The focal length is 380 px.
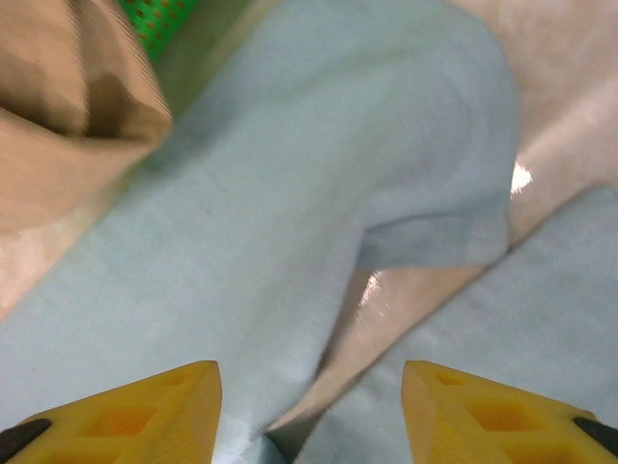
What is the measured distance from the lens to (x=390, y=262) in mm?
208

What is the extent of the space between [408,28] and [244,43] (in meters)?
0.095

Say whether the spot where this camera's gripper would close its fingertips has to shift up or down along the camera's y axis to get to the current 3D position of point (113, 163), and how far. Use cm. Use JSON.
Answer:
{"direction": "up", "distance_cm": 6.8}

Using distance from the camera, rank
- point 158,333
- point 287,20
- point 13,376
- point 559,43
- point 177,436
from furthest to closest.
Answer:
1. point 13,376
2. point 158,333
3. point 287,20
4. point 559,43
5. point 177,436

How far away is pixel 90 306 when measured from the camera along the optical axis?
0.287 meters

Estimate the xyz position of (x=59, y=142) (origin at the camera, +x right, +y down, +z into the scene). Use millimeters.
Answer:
(-100, -37, 150)

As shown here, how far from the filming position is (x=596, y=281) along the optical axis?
176mm

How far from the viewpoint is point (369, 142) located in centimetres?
20.6

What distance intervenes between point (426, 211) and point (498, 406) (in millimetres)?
138

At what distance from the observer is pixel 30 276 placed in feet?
1.005

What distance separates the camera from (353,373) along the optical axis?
22.0 centimetres

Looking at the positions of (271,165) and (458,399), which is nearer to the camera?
(458,399)

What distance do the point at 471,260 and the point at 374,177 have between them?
0.066 meters

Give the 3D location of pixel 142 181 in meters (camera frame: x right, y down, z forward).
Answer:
(-0.114, -0.038, 0.259)

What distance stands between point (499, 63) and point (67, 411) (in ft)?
0.691

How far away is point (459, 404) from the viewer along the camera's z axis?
2.70 inches

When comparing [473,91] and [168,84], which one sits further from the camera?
[168,84]

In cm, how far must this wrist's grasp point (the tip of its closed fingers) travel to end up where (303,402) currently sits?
15.5

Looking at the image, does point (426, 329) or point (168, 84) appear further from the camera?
point (168, 84)

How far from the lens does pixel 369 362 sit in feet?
0.710

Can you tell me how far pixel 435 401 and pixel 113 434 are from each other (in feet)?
0.190

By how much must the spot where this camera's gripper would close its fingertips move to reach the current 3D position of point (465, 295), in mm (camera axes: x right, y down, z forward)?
(80, -5, 102)

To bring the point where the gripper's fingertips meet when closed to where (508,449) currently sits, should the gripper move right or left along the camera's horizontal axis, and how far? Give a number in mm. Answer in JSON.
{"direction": "right", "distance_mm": 30}

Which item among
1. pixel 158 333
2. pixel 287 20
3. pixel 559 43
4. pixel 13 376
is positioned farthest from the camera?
pixel 13 376

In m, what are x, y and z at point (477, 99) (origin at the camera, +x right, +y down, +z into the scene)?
(0.083, -0.067, 0.186)

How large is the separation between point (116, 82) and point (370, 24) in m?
0.130

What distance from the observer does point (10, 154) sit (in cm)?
14.9
